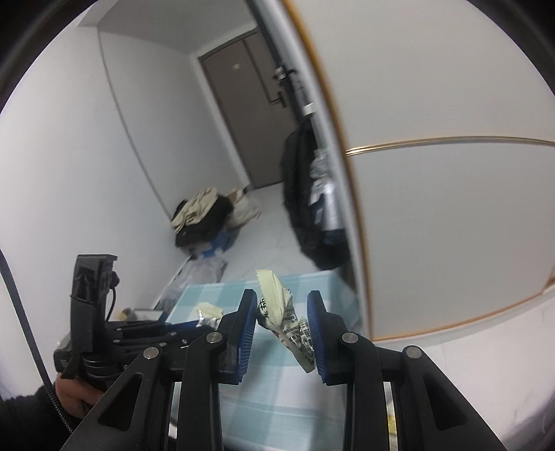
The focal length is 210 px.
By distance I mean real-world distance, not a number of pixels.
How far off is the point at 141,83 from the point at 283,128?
5.351 feet

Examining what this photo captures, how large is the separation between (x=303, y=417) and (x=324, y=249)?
0.423 metres

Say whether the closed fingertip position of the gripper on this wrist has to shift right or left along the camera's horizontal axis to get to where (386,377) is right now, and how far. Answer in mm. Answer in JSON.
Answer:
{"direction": "right", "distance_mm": 38}

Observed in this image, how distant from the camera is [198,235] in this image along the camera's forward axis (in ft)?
4.497

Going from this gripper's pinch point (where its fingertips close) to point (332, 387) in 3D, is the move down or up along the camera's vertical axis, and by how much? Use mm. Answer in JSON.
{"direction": "down", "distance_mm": 193}

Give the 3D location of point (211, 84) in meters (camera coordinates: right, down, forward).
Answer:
(-0.867, -1.907, 2.008)

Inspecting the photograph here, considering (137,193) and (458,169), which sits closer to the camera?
(458,169)

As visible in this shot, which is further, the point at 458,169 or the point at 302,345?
the point at 458,169

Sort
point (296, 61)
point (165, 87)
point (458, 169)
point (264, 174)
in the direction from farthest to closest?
point (264, 174)
point (165, 87)
point (458, 169)
point (296, 61)

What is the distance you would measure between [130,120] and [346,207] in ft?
5.492

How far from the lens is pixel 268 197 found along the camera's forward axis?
229.9 cm

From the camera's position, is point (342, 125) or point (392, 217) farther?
point (392, 217)

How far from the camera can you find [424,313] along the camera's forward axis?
463 mm

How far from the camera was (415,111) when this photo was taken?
0.221 m

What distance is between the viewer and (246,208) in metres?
1.800

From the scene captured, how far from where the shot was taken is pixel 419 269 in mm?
381

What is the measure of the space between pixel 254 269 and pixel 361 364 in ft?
4.191

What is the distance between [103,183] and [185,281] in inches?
32.66

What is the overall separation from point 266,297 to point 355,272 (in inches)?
13.54

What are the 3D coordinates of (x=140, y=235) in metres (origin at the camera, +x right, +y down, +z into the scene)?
(-0.942, -0.035, 1.193)

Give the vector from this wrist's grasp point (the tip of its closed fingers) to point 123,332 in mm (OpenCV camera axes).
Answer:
(-165, 59, 31)

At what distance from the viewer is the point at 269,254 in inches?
54.33

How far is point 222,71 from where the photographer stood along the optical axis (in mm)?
1895

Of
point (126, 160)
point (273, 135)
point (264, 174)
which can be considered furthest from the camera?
point (264, 174)

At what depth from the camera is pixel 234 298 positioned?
1.645 feet

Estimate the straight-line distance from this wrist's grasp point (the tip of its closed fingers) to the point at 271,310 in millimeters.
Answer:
17

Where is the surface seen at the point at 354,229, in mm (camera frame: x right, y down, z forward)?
(125, -19, 359)
